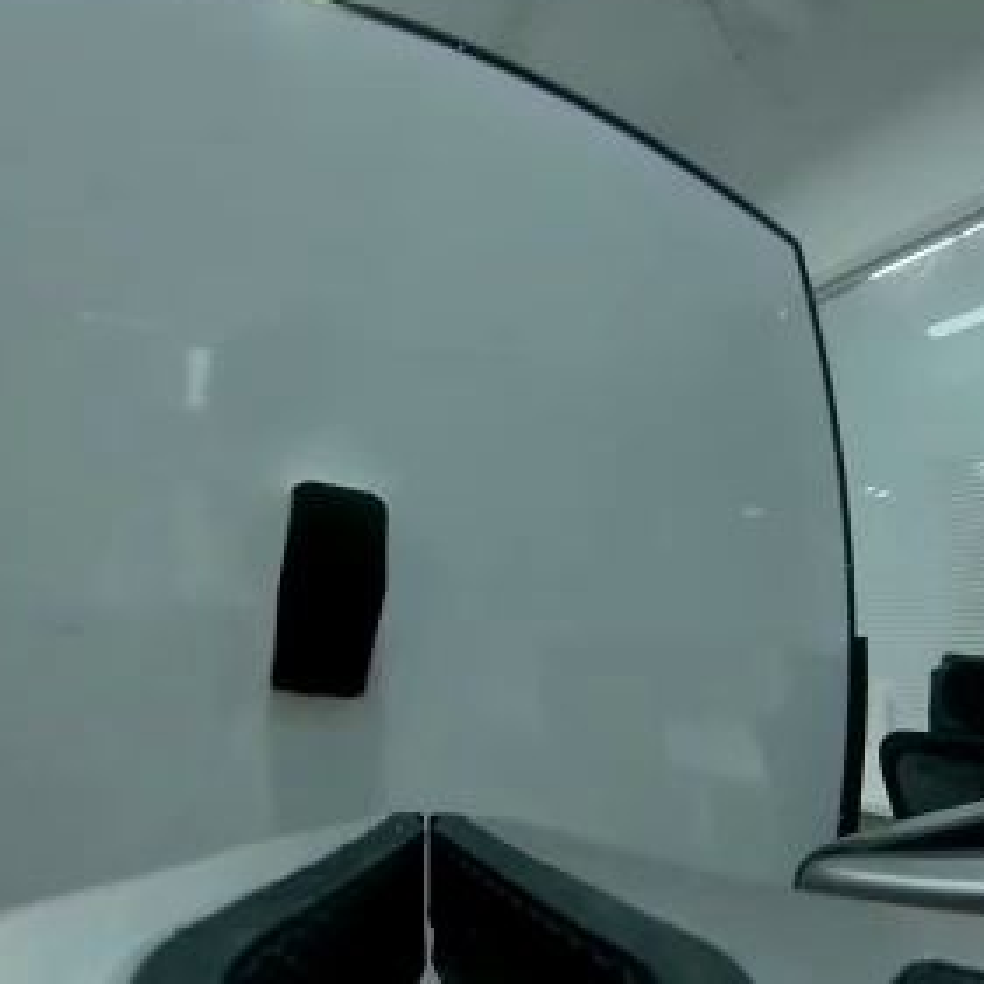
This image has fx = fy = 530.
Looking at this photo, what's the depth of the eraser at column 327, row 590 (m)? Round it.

0.26 meters

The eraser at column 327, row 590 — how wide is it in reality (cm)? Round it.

5 centimeters

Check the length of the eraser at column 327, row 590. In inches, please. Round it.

4 inches

